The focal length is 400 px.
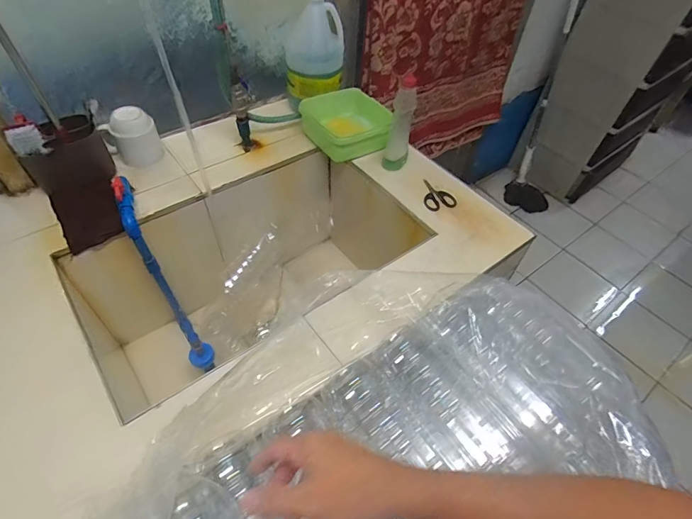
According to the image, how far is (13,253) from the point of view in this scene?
2.610 ft

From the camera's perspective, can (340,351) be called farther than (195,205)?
No

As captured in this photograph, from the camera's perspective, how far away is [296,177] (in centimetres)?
107.8

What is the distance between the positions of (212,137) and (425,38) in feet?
2.81

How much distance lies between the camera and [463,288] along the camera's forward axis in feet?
2.19

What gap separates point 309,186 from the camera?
1.13m

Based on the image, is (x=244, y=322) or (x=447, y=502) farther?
(x=244, y=322)

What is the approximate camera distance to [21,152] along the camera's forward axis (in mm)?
779

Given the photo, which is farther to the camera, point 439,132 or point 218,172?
point 439,132

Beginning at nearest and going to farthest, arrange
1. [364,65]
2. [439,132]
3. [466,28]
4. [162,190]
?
[162,190]
[364,65]
[466,28]
[439,132]

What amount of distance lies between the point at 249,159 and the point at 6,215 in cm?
53.2

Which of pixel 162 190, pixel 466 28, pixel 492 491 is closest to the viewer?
pixel 492 491

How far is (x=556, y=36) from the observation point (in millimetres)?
2022

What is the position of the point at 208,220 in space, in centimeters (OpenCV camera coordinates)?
(-33.7, -9.7, 99.2)

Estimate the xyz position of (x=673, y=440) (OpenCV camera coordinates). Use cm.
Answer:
(128.3, 71.0, 158.5)

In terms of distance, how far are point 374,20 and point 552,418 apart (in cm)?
117.0

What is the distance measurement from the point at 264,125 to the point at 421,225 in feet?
1.66

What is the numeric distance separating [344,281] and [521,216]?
217.9 centimetres

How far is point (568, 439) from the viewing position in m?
0.58

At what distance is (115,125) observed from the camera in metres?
0.92

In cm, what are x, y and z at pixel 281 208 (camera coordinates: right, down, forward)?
(-17.0, -13.5, 106.2)

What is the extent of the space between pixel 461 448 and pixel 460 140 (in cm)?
199.0

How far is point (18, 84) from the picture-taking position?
2.615ft
